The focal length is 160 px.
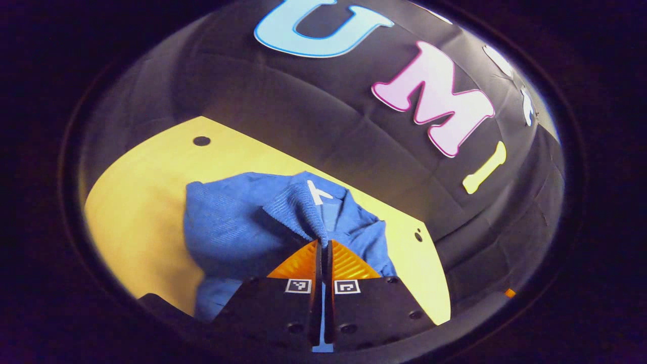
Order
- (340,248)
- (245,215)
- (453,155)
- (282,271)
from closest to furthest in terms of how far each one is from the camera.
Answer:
(282,271) → (340,248) → (245,215) → (453,155)

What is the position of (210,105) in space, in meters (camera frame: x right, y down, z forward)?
(-0.356, -0.293, 0.352)

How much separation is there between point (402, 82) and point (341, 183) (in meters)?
0.400

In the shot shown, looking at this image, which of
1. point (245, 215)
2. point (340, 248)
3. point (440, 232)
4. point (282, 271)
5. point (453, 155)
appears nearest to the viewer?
point (282, 271)

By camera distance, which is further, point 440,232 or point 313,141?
point 440,232

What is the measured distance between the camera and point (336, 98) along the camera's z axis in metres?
0.337

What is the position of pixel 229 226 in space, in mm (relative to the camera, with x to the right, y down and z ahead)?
(-143, 67, 210)

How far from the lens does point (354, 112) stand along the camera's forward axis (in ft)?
1.190

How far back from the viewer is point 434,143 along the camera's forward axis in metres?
0.374

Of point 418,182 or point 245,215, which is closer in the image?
point 245,215

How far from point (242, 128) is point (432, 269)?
0.878 meters

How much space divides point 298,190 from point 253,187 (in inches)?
6.32

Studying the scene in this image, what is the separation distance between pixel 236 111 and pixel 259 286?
48.9 centimetres

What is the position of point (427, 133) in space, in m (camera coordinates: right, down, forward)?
(0.292, -0.173, 0.363)

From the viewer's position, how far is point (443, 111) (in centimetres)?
29.8

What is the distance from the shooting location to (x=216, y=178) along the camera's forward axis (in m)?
0.317

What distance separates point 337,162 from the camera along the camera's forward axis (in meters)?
0.495

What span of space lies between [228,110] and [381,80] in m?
0.431

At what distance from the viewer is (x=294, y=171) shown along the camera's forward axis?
18.59 inches

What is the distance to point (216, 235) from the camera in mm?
185

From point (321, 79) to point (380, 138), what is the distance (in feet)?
0.781

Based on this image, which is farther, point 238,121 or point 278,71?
point 238,121

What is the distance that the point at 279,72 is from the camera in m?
0.284
